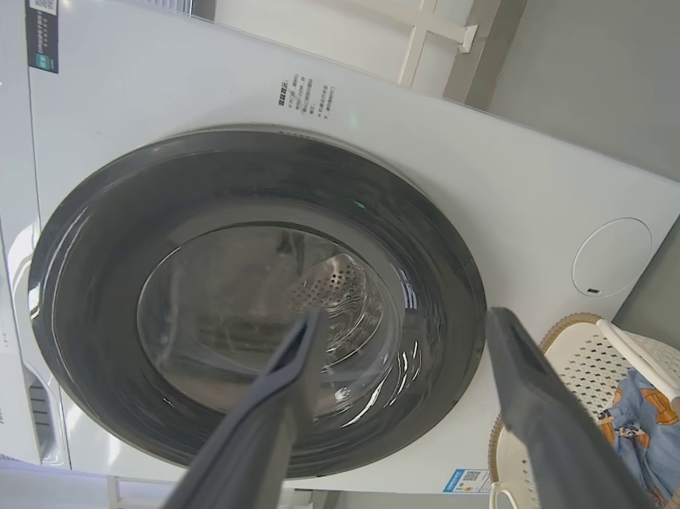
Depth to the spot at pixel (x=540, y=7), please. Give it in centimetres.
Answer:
85.2
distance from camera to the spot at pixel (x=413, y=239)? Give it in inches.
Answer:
14.1
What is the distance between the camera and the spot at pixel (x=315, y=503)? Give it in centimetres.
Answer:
162.7
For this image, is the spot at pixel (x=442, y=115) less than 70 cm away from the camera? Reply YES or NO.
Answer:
YES.
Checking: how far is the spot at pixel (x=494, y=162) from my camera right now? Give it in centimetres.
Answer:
36.5
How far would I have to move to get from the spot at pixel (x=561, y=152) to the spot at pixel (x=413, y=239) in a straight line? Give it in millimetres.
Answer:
170
